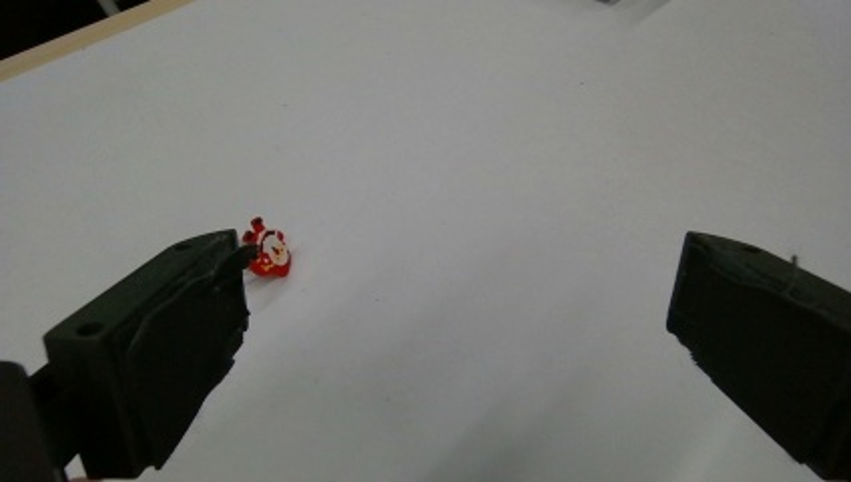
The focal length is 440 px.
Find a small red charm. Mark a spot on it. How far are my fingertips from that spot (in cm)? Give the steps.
Where the fingertips would meet: at (464, 248), depth ≈ 11.2 cm
Small red charm: at (269, 266), depth ≈ 18.6 cm
Ahead = object depth - fingertip depth = 18.6 - 11.2 = 7.4 cm
Right of the fingertips ≈ -7.7 cm
Down from the fingertips ≈ 0.9 cm
Distance = √(ahead² + right² + down²) = √(7.4² + (-7.7)² + 0.9²) = 10.7 cm
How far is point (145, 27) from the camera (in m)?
0.358
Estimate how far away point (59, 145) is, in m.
0.271
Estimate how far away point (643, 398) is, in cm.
15.1
